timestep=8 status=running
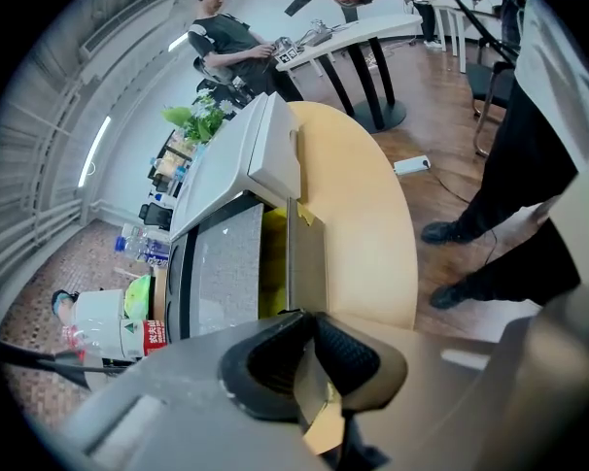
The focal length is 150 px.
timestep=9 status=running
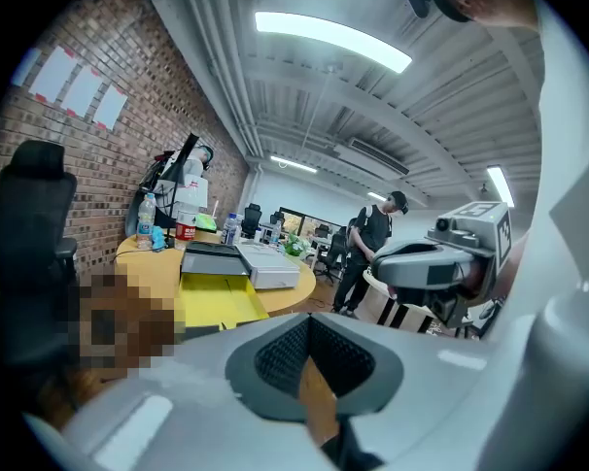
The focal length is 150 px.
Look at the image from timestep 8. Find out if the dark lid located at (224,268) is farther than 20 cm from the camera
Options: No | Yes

No

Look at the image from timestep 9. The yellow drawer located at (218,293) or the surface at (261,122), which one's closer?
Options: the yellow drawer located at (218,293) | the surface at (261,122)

the yellow drawer located at (218,293)

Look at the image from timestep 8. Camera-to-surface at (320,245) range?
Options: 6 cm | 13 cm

13 cm

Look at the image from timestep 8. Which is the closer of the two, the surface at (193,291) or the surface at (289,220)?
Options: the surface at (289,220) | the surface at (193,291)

the surface at (289,220)

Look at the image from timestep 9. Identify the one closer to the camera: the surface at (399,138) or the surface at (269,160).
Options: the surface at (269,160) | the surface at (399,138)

the surface at (399,138)

